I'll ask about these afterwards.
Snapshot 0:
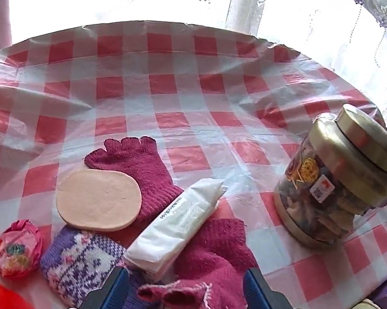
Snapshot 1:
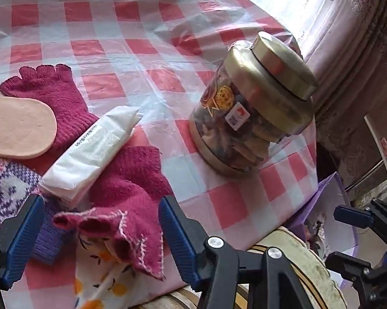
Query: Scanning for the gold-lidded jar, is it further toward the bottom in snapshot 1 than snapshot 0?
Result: no
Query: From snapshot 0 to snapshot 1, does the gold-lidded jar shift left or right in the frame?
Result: left
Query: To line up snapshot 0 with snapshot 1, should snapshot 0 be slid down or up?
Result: up
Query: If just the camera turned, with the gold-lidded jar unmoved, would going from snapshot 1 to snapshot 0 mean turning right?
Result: no
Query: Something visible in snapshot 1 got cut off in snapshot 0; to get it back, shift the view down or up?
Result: down
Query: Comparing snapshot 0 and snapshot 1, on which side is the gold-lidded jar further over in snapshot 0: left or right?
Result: right
